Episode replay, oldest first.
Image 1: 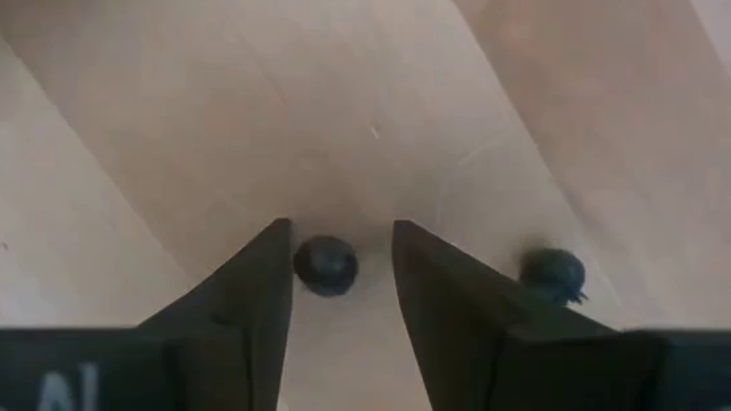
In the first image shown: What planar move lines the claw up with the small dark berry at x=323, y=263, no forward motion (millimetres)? 7 millimeters to the left and 3 millimeters down to line up with the small dark berry at x=323, y=263.
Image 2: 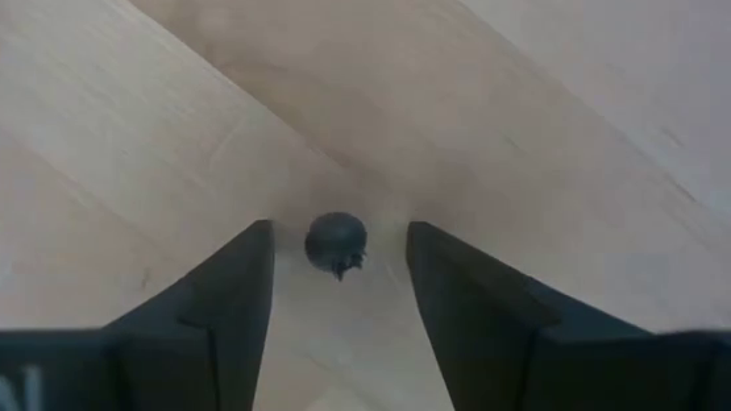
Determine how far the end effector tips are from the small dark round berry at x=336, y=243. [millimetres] Close to 11 millimeters.
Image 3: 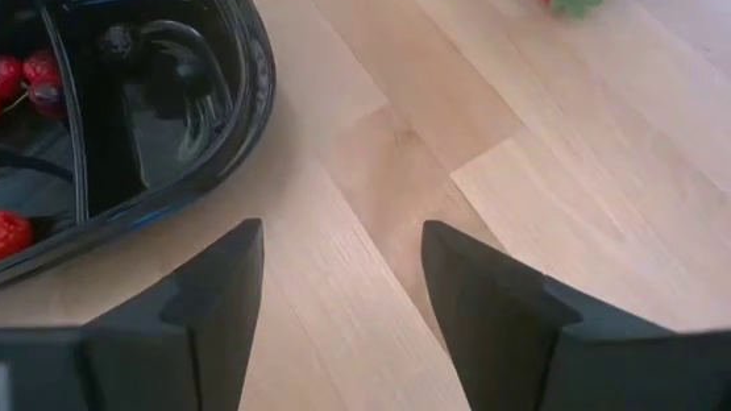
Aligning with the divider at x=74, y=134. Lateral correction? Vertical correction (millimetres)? Move 117 millimeters to the left and 5 millimeters up.
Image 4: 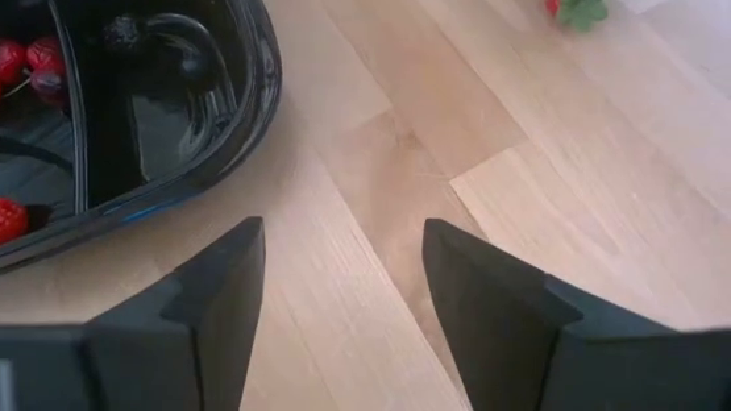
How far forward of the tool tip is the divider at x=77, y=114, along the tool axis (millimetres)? 94 millimeters along the approach axis.
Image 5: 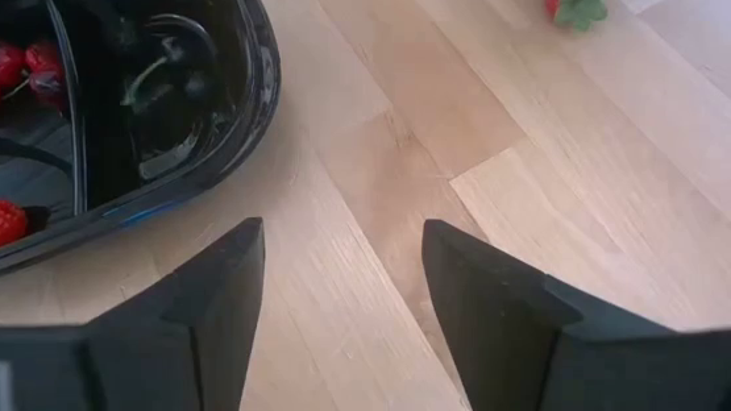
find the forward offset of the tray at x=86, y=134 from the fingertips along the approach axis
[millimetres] I'd say 89 millimeters.
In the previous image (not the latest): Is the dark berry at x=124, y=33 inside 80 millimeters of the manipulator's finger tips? no
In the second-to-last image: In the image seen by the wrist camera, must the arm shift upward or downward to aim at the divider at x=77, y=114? Up, in its own frame.
